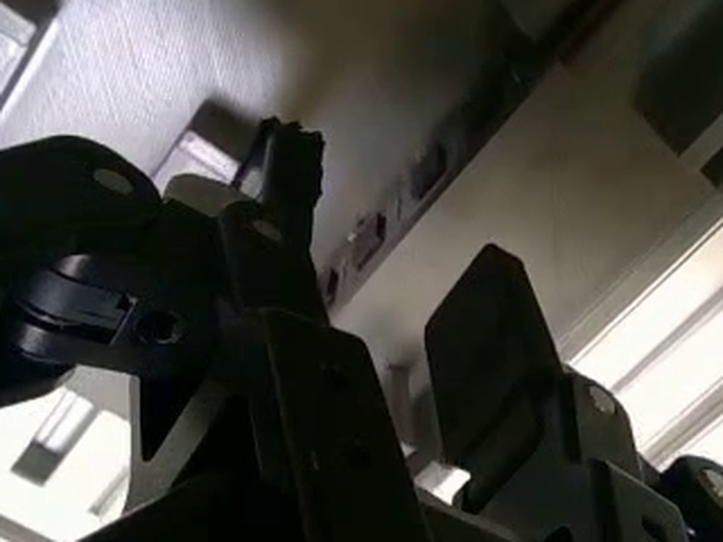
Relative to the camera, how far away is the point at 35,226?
9.5 centimetres

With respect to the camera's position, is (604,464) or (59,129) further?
(59,129)

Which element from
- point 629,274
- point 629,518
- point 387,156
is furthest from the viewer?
point 629,274

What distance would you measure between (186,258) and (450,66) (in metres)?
0.074

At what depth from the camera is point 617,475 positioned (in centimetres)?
9.8

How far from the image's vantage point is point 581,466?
0.334 ft

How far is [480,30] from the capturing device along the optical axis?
0.522 feet

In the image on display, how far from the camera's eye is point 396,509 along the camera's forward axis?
7.6 centimetres

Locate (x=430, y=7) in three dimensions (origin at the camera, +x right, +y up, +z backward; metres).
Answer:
(0.012, 0.046, -0.157)

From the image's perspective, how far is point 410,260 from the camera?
17.9 cm

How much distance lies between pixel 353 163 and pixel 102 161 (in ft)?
0.231

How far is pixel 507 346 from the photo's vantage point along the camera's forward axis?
12.8 centimetres

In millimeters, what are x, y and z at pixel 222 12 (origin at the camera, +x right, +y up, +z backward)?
(-24, 45, -157)

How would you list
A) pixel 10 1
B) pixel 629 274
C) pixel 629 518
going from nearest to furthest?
pixel 629 518 → pixel 10 1 → pixel 629 274

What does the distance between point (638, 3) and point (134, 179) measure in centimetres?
8.1

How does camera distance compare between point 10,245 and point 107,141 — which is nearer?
point 10,245

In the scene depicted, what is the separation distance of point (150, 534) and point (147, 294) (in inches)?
1.36

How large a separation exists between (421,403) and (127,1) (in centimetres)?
10.0

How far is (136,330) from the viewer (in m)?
0.102

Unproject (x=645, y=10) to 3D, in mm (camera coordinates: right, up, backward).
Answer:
(44, 40, -137)

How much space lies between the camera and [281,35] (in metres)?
0.159
